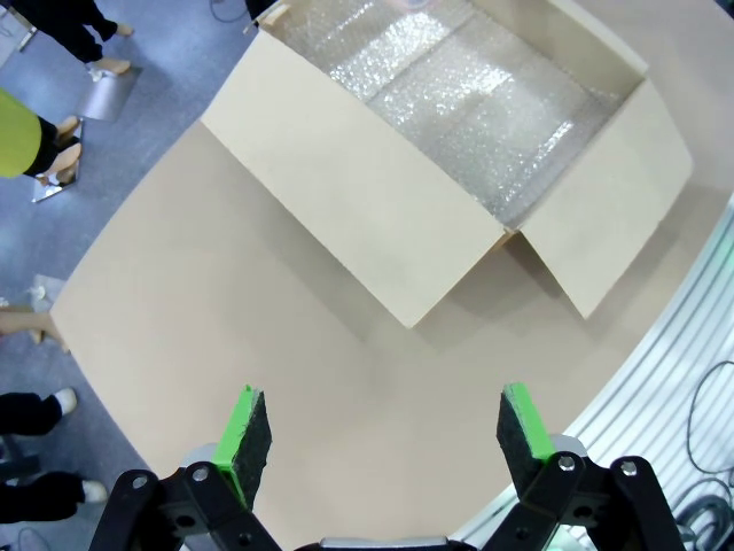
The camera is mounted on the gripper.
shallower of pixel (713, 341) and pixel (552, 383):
Pixel (552, 383)
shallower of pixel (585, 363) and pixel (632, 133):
Pixel (632, 133)
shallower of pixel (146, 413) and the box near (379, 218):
The box near (379, 218)
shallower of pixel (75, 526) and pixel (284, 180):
Pixel (284, 180)
